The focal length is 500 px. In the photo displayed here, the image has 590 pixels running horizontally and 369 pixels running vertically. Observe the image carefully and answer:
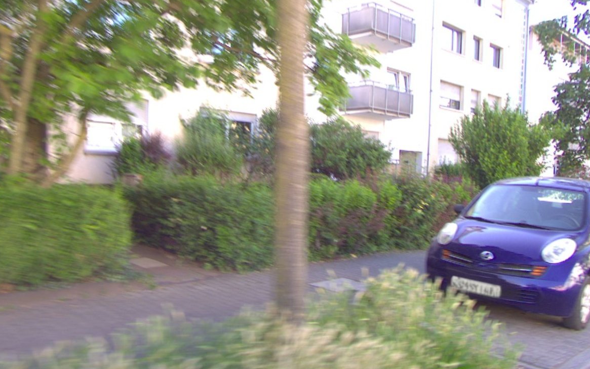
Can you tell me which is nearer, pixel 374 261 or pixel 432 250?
pixel 432 250

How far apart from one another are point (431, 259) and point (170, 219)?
3.77m

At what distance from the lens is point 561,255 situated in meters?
5.53

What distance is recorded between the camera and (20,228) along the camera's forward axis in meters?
4.74

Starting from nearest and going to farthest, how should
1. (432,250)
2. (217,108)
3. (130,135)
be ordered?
1. (432,250)
2. (130,135)
3. (217,108)

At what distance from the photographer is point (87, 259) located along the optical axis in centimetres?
541

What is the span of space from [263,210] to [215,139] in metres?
5.87

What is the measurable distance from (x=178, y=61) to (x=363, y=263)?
4.53 meters

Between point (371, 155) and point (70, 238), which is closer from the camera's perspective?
point (70, 238)

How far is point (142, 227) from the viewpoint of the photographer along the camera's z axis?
355 inches

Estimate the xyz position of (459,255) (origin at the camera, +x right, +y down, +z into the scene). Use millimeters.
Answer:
(1834, 763, 5840)

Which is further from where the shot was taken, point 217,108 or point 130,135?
point 217,108

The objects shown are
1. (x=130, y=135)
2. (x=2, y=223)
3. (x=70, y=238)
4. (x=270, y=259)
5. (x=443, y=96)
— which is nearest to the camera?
(x=2, y=223)

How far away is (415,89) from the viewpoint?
2350 centimetres

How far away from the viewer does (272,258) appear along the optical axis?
7.60 m

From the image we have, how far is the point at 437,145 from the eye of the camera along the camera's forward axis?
24.8 metres

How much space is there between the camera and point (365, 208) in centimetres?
899

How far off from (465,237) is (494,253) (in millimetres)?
385

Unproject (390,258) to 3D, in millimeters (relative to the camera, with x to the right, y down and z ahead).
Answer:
(1592, 1207, 8674)

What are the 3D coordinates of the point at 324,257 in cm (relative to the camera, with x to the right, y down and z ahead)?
(47, 116, 838)

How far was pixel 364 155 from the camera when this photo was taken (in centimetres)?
1414

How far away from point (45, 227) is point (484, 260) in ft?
15.2

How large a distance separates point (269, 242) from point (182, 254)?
138 centimetres
